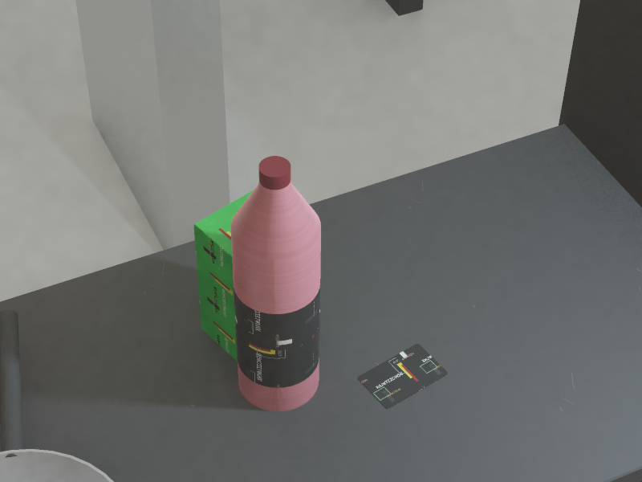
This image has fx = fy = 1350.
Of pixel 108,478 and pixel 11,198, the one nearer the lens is pixel 108,478.
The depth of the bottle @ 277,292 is 1.32 m.
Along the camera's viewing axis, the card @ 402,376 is 1.48 m out.
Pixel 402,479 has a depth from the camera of 1.39 m.
